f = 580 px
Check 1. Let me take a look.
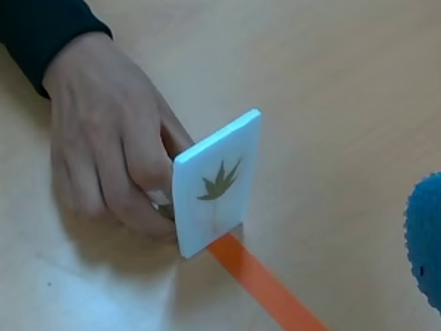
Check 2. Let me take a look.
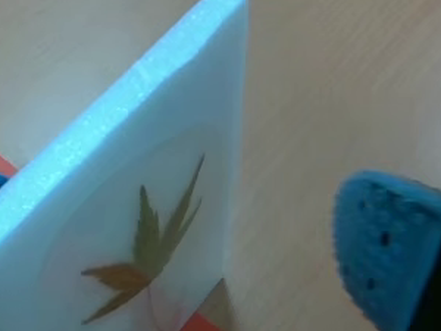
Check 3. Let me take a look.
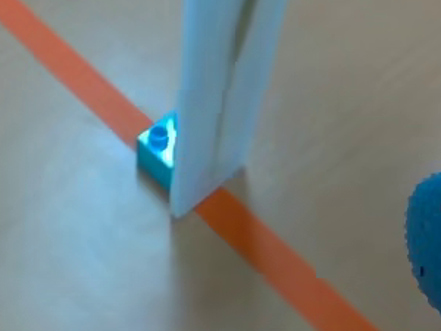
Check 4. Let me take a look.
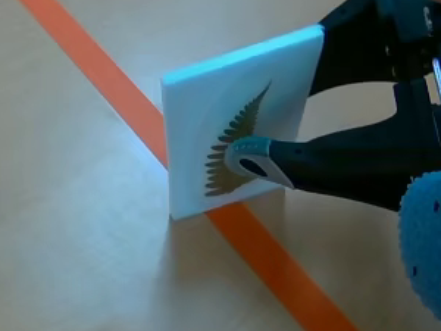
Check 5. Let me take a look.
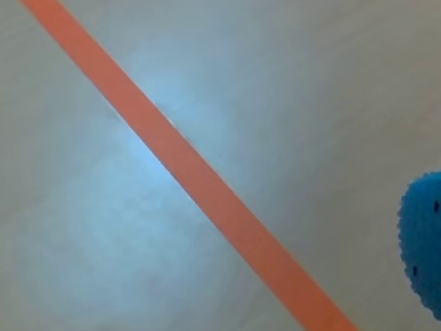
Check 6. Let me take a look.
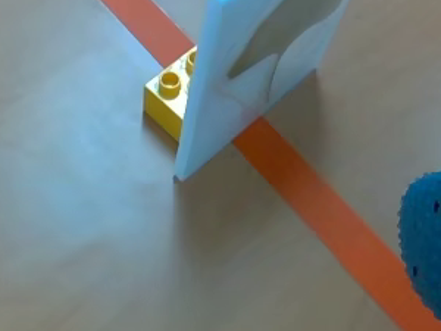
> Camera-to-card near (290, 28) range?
roughly 20.4cm
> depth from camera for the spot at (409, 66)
roughly 27.3cm
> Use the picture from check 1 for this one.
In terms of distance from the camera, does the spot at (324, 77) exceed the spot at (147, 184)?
yes
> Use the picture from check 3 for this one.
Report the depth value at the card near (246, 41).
roughly 20.1cm
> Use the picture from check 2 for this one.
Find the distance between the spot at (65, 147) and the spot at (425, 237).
roughly 6.0cm
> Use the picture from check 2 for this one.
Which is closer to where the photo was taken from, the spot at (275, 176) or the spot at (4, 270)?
the spot at (4, 270)
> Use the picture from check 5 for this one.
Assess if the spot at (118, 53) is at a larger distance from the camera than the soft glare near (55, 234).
yes
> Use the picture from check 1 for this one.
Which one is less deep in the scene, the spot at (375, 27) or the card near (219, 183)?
the card near (219, 183)
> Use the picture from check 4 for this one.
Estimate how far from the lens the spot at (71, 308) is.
roughly 26.0cm
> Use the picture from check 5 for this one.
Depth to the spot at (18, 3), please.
roughly 34.8cm
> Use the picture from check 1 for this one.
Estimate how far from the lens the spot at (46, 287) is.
roughly 32.0cm
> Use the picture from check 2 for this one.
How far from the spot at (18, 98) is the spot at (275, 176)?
roughly 8.2cm
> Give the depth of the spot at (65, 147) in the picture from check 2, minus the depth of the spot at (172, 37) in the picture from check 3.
-23.6cm
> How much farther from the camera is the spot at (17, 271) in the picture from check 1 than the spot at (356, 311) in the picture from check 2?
17.2cm
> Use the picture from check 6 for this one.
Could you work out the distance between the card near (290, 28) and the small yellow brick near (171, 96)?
roughly 5.3cm
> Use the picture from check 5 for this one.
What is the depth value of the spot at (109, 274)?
roughly 27.0cm
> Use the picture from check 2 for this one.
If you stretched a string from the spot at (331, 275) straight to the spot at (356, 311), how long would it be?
roughly 1.1cm
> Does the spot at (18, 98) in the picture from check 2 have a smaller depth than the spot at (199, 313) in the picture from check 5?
yes
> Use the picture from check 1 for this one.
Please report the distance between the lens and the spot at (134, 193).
roughly 32.9cm
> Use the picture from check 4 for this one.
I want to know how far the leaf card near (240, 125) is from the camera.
roughly 24.3cm
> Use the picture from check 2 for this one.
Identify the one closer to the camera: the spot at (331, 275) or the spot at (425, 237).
the spot at (425, 237)
